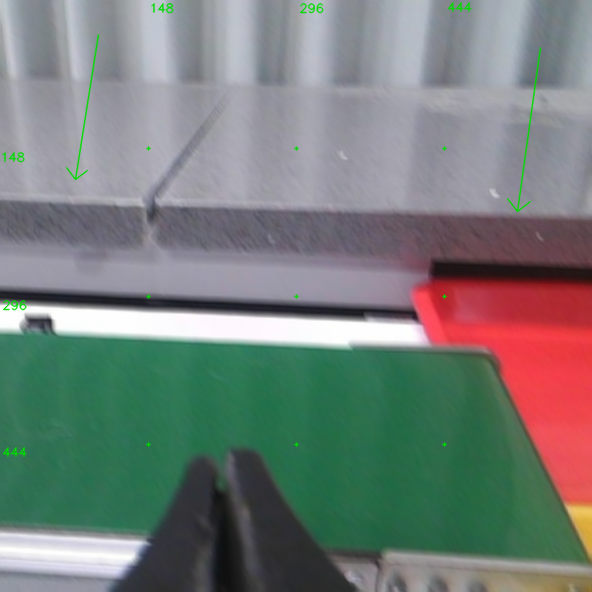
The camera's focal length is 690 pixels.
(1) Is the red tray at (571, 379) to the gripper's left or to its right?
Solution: Right.
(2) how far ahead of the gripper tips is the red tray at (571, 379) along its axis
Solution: ~34.1 centimetres.
